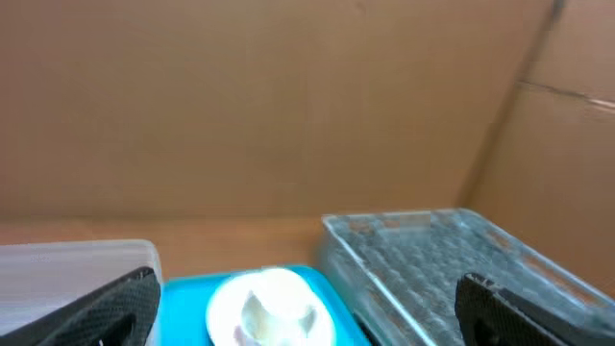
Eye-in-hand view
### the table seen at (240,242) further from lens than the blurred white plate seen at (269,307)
yes

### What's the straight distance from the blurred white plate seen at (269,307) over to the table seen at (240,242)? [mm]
Estimated: 273mm.

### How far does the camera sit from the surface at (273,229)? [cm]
72.8cm from the camera.

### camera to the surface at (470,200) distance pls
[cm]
Depth: 106.1cm.

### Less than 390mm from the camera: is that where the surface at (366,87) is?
no

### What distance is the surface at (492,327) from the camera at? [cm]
Maybe 7.8cm.

